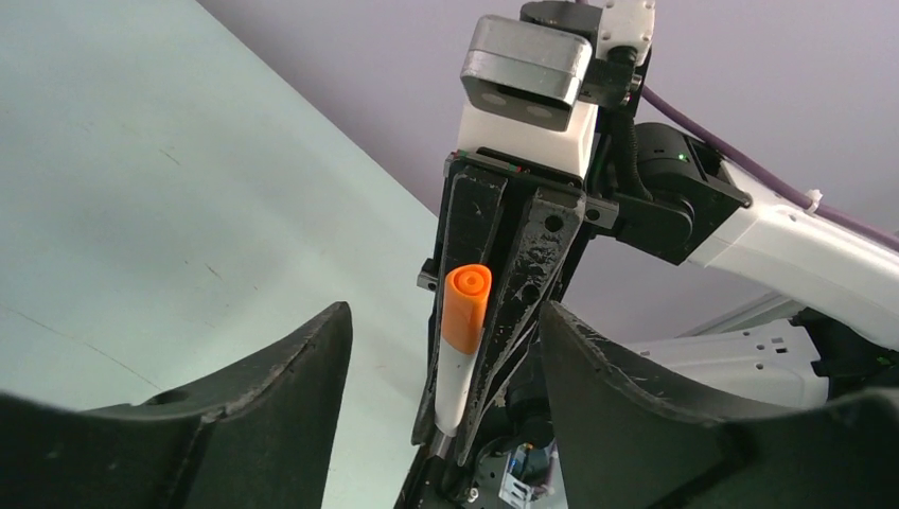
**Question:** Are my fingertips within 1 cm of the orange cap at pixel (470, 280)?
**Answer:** Nope.

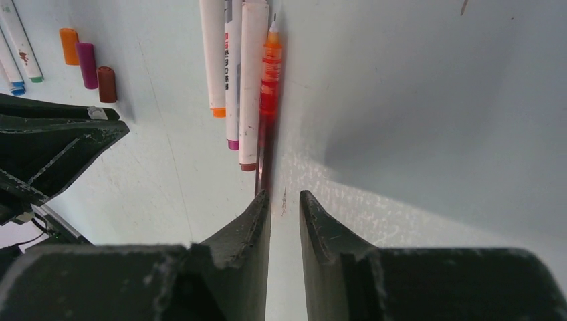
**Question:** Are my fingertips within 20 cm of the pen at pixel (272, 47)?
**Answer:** Yep.

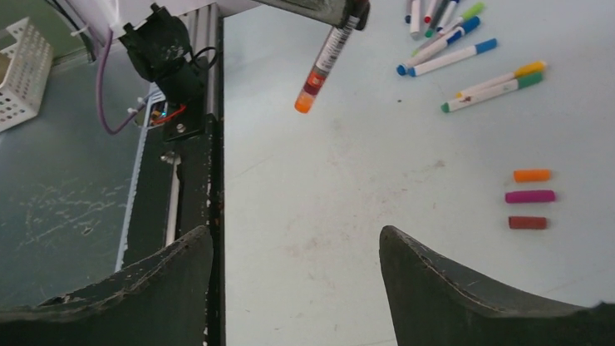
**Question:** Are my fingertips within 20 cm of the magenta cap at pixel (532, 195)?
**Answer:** Nope.

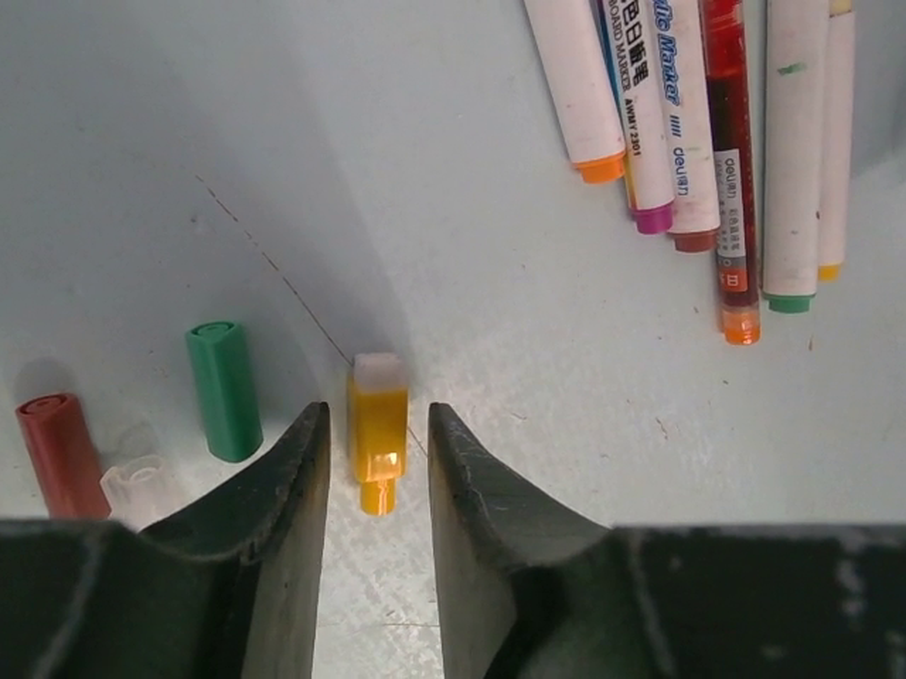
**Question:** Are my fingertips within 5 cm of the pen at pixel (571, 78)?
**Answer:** Nope.

